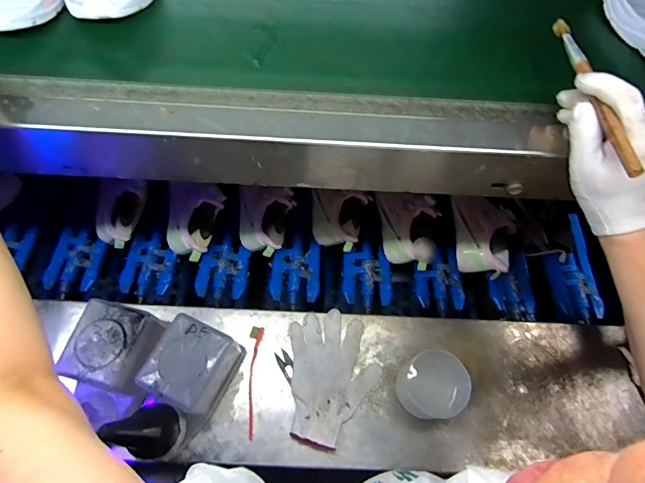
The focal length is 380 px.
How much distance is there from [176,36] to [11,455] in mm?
402

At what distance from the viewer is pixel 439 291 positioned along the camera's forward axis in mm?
737

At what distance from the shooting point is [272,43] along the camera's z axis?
0.411 meters

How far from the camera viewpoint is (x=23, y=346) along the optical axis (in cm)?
24.9

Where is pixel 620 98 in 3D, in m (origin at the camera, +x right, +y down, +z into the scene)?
(0.237, -0.114, 0.301)

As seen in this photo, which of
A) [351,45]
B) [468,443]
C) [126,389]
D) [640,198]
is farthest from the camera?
[468,443]

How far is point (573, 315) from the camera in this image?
724 millimetres

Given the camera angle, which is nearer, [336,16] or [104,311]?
[336,16]

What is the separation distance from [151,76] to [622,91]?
0.427 meters

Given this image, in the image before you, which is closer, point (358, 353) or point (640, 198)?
point (640, 198)

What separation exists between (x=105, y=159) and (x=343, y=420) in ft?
1.592

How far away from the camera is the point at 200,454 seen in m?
0.575

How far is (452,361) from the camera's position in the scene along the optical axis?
1.874ft

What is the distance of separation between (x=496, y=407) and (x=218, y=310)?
494mm

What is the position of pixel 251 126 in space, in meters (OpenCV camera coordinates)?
(-0.066, -0.107, 0.353)

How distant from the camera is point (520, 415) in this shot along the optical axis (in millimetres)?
612

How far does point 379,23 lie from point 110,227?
0.588 m

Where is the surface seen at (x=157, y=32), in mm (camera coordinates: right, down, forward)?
(-185, -234, 423)

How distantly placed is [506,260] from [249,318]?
19.19 inches

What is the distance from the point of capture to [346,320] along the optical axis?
66.5 centimetres

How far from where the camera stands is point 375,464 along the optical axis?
1.912ft

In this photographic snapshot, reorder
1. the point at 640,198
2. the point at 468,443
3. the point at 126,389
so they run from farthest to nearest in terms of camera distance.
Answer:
the point at 468,443
the point at 126,389
the point at 640,198

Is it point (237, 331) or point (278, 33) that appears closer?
point (278, 33)
